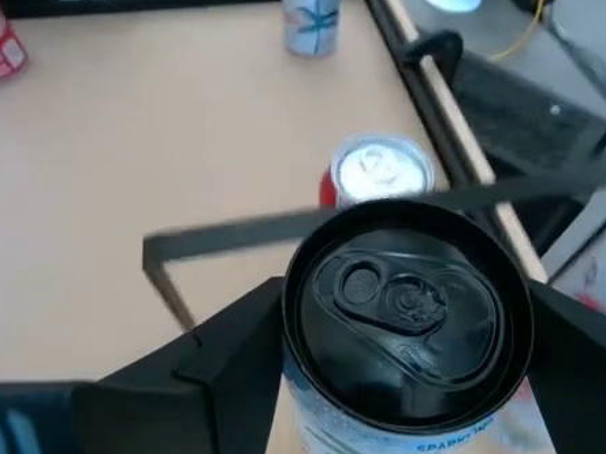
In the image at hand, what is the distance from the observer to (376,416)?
0.083 meters

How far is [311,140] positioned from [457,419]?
1.179 ft

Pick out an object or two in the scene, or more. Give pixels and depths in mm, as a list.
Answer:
- black-topped beverage can (406, 315): 90 mm

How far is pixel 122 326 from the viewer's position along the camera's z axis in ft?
1.055

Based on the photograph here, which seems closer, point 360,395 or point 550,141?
point 360,395

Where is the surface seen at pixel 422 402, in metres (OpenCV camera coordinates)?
(0.023, 0.033, 0.082)

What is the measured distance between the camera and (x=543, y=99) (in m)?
0.871

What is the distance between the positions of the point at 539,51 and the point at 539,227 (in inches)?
60.95

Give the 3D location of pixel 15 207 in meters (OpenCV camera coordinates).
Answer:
(-0.225, -0.016, 0.382)

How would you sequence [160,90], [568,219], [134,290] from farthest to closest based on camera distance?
[568,219]
[160,90]
[134,290]

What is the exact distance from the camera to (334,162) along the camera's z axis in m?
0.240

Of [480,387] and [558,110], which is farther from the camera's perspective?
[558,110]

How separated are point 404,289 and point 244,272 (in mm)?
258

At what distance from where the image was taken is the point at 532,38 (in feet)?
6.590

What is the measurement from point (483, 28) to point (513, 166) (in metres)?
1.597

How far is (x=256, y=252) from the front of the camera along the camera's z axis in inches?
13.90

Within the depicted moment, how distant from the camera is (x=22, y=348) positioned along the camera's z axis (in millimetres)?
315

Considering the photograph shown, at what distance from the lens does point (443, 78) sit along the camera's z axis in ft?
1.534
